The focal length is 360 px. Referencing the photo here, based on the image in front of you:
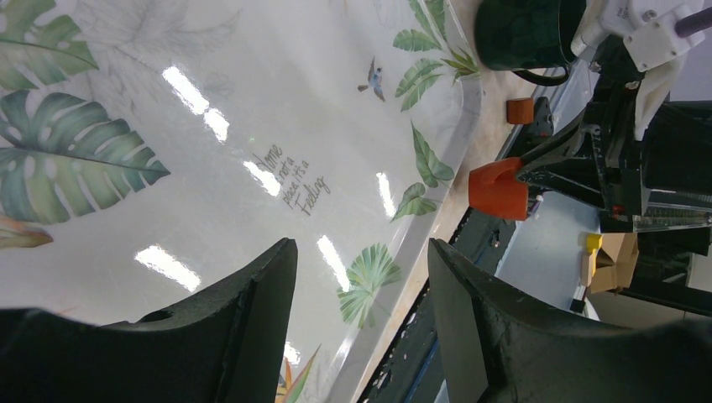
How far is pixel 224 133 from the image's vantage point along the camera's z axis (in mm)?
201

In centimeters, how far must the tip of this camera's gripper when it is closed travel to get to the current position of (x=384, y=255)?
17.2

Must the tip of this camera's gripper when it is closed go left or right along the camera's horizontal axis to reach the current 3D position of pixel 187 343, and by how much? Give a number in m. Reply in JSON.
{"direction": "left", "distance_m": 0.027}

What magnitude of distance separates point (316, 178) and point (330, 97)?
2.23 inches

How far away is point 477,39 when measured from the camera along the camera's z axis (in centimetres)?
38.8

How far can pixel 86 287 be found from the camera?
16.5cm

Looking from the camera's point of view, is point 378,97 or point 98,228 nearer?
point 98,228

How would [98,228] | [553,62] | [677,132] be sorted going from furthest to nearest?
[553,62] > [677,132] > [98,228]

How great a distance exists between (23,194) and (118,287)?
0.056 m

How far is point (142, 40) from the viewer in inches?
6.61

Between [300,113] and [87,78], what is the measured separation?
4.40 inches

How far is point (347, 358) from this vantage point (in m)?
0.300

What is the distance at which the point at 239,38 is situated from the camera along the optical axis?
0.658 ft

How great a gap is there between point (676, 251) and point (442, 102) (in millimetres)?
6811

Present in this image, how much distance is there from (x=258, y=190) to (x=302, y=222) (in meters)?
0.041

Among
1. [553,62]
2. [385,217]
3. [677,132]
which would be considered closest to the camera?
[677,132]

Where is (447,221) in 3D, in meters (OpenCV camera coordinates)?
(0.093, 0.021, 0.396)

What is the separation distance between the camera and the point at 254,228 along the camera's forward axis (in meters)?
0.221

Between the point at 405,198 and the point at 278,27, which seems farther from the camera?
the point at 405,198

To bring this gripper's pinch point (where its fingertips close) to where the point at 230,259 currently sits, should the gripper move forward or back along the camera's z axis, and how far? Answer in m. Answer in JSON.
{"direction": "forward", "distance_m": 0.064}

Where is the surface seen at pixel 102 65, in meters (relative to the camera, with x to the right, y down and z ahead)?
(-0.115, -0.060, 0.159)

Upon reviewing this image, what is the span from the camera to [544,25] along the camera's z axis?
333 mm

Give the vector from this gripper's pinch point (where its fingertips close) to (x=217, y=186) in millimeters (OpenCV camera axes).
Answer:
(-81, -28, 52)

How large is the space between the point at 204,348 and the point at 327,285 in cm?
21.2

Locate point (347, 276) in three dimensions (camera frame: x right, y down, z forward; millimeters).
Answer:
(-12, 59, 285)

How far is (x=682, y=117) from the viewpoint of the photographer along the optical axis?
0.691ft
